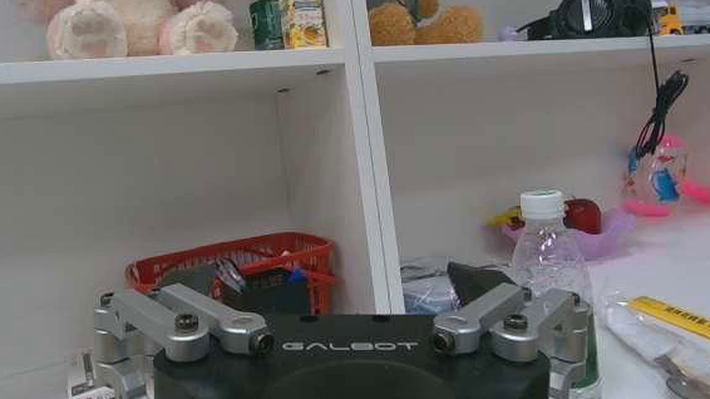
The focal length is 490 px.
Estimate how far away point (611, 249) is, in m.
0.796
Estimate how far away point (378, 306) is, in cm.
56.2
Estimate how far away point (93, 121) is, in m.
0.667
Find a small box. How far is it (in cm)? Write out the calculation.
Location: (299, 4)
Endpoints: (281, 20), (324, 15)
Size in pixels = sqrt((324 - 281)**2 + (20 - 15)**2) = 43 px
True size ~ 5.2 cm
Depth = focal length * true size / size in pixels = 490 * 5.2 / 43 = 59.3 cm
